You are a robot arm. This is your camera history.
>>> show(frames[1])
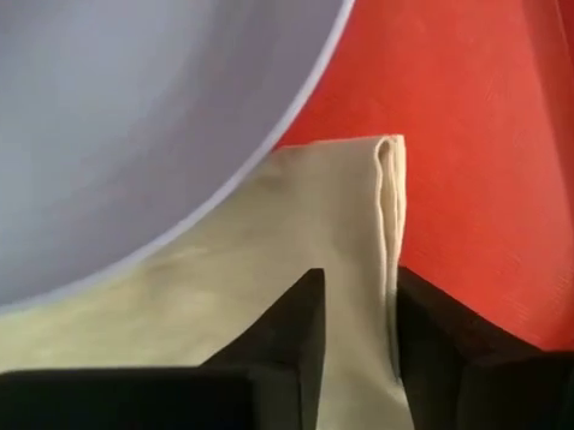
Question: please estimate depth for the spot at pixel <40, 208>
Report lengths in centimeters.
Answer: The depth is 13.3 cm.

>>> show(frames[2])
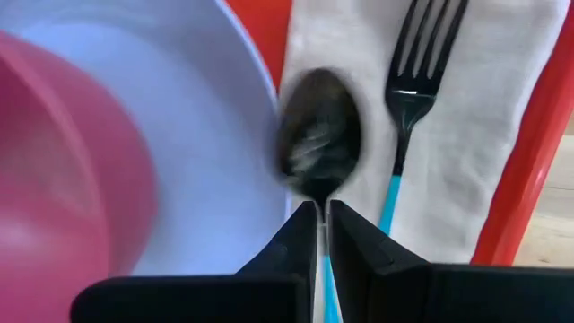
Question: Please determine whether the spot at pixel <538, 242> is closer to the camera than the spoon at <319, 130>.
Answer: no

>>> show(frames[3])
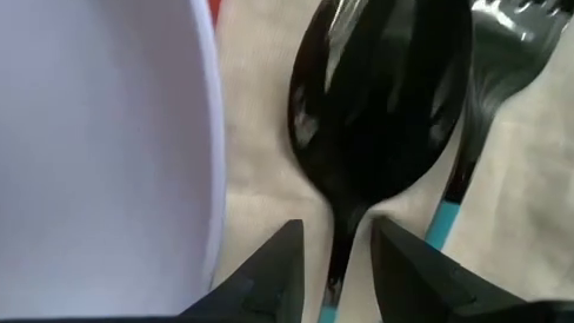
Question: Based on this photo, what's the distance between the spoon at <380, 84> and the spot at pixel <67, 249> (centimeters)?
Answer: It comes to 11.1 cm.

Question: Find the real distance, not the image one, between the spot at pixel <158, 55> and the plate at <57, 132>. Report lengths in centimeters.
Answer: It comes to 4.1 cm.

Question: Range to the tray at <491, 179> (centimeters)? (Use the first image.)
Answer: 14.2 cm or so.

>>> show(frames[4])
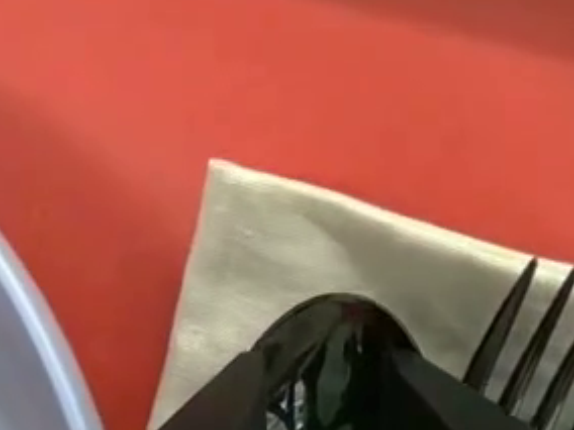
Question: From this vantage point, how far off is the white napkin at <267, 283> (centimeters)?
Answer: Looks like 12.4 cm.

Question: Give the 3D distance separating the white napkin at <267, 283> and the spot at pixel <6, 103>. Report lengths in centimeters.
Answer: That's roughly 8.2 cm.

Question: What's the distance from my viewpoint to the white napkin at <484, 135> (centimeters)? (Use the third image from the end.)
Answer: Around 14.7 cm.

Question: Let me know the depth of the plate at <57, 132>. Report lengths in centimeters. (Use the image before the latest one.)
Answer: The depth is 11.7 cm.

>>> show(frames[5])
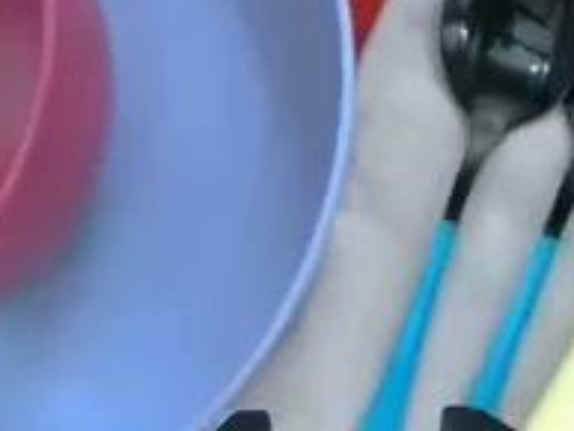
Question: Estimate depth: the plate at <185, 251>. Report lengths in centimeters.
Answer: Somewhere near 30.4 cm.

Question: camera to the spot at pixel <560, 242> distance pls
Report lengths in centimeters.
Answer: Depth: 26.1 cm.

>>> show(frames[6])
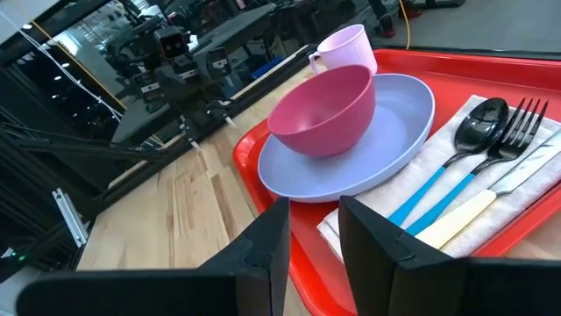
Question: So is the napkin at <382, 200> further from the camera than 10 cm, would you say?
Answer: yes

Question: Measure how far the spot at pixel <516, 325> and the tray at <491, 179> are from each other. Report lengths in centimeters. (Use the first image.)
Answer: approx 6.0 cm

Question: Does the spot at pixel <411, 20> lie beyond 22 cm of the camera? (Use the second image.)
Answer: no

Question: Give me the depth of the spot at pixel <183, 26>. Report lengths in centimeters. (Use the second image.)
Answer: I'd say 16.0 cm.

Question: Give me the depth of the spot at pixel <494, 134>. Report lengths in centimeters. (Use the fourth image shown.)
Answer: It's 13.4 cm away.

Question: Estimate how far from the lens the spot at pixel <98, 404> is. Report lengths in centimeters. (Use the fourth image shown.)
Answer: It's about 14.3 cm away.

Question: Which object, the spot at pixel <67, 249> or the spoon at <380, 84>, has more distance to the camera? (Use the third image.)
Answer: That's the spot at pixel <67, 249>.

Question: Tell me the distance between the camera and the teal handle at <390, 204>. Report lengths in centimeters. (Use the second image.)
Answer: Depth: 16.4 cm.

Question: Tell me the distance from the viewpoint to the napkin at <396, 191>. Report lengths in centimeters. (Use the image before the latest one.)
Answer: Around 28.1 cm.

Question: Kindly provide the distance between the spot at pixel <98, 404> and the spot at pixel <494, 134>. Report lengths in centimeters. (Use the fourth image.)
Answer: Around 10.3 cm, point to point.

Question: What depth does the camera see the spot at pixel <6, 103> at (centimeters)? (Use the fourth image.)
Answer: Maybe 15.6 cm.

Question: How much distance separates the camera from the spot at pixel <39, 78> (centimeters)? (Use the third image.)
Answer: Around 11.4 cm.

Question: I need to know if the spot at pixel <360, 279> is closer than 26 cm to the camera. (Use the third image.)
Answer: yes

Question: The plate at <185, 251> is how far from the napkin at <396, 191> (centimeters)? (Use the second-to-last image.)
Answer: My estimate is 7.0 cm.

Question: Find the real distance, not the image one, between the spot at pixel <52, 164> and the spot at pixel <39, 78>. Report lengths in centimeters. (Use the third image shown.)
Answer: My estimate is 2.6 cm.

